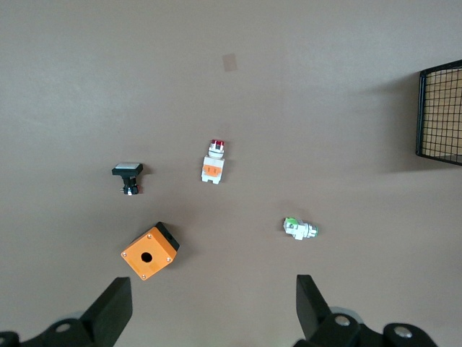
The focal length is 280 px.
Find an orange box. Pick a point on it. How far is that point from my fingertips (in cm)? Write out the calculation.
Where the fingertips would meet: at (215, 282), depth ~ 16.4 cm
Orange box: at (153, 251), depth ~ 53.5 cm
Forward = object depth - fingertip depth = 53.5 - 16.4 = 37.1 cm
Right of the fingertips ~ -14.3 cm
Down from the fingertips ~ 8.0 cm
Distance = sqrt(forward**2 + right**2 + down**2) = sqrt(37.1**2 + (-14.3)**2 + 8.0**2) = 40.6 cm
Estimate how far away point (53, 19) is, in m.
0.504
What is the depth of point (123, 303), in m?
0.140
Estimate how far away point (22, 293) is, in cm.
63.7
